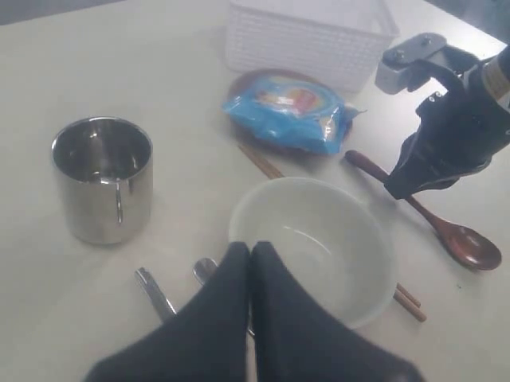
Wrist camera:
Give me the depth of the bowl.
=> Around 363 millimeters.
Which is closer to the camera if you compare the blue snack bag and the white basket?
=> The blue snack bag.
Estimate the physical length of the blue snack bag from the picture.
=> Roughly 132 millimeters.
